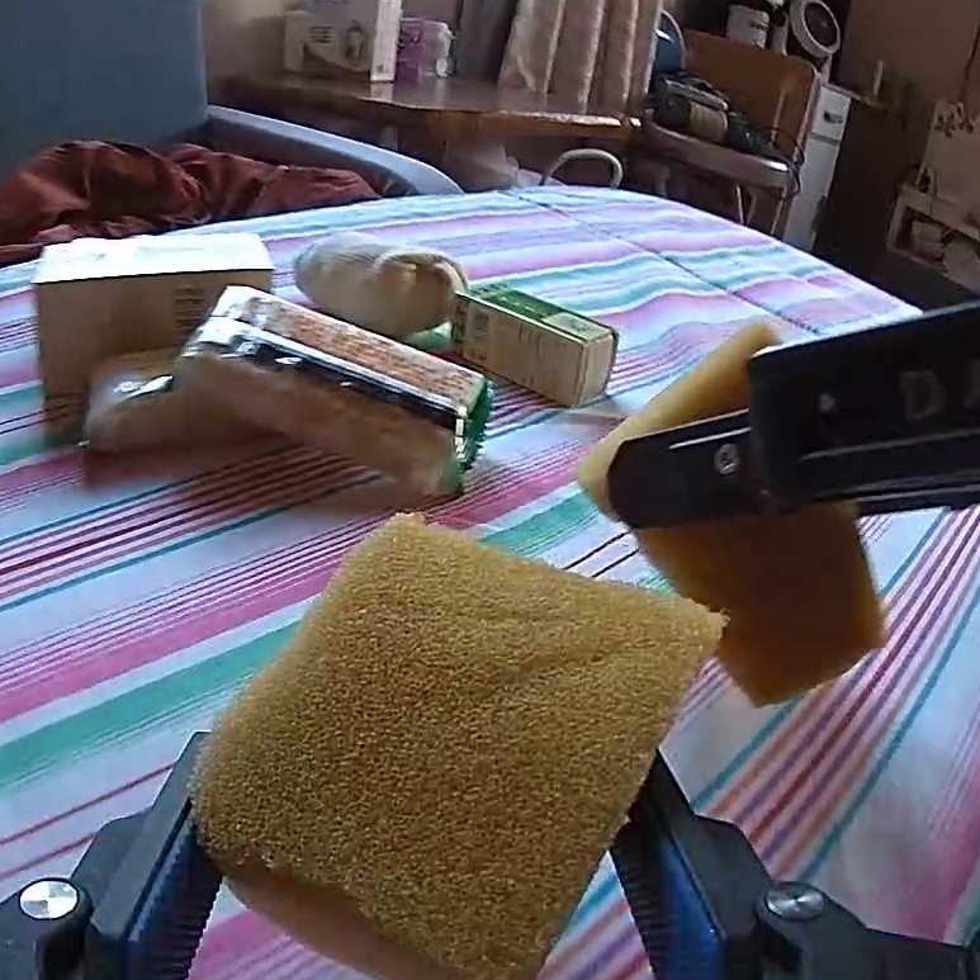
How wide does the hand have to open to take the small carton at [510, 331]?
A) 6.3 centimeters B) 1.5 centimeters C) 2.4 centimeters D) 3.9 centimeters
D) 3.9 centimeters

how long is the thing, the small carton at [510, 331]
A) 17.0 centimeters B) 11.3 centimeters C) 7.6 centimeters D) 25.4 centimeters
C) 7.6 centimeters

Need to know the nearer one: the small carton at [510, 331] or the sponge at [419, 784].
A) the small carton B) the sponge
B) the sponge

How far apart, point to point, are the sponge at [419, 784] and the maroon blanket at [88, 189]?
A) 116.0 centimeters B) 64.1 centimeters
B) 64.1 centimeters

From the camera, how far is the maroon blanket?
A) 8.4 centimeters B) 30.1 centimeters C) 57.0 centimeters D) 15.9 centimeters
C) 57.0 centimeters

